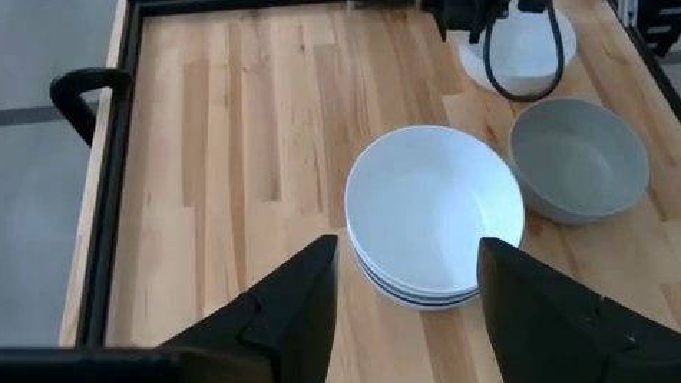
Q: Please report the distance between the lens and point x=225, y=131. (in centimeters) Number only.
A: 60.7
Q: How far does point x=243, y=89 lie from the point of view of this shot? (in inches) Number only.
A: 25.2
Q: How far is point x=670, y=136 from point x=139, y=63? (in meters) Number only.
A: 0.736
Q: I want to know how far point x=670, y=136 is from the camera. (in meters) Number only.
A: 0.586
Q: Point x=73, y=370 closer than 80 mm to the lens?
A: Yep
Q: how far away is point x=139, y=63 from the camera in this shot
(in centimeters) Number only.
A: 66.5
